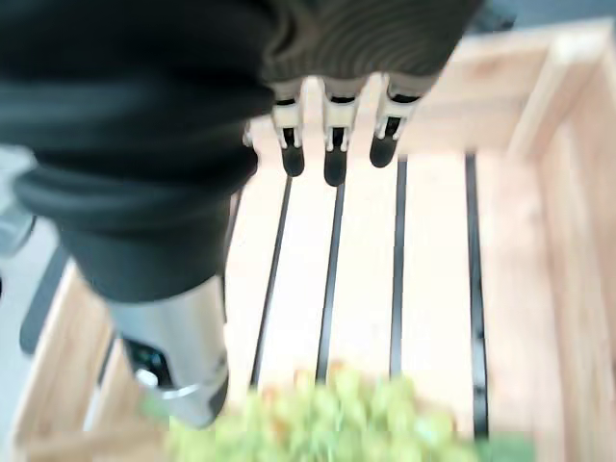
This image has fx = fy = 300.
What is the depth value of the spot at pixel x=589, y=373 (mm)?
226 millimeters.
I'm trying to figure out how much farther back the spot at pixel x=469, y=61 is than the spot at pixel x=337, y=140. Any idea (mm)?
123 millimeters.
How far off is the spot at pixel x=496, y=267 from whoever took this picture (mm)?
311 millimeters.
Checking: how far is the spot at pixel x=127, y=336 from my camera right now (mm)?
80 millimeters.
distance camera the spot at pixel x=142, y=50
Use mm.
44 millimeters.
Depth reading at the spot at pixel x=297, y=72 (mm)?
71 millimeters.
